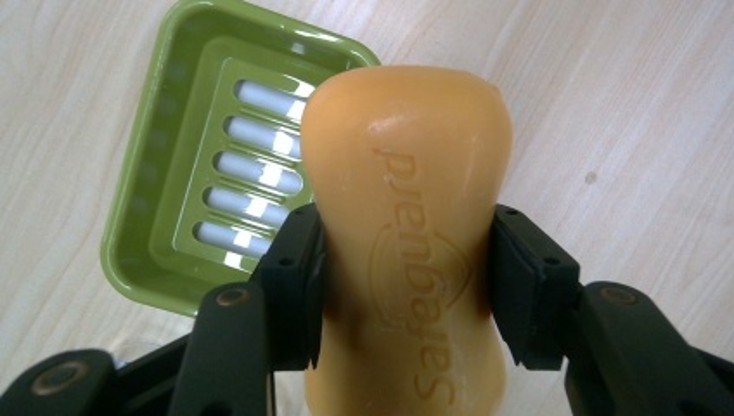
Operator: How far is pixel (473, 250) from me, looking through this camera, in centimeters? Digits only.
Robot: 8.6
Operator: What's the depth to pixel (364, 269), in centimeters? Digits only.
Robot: 8.4
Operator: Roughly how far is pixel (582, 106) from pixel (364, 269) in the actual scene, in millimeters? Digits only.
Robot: 170
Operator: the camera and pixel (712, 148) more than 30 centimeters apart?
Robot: no
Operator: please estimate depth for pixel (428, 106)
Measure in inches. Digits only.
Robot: 3.0
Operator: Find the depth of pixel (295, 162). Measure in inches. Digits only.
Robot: 7.1
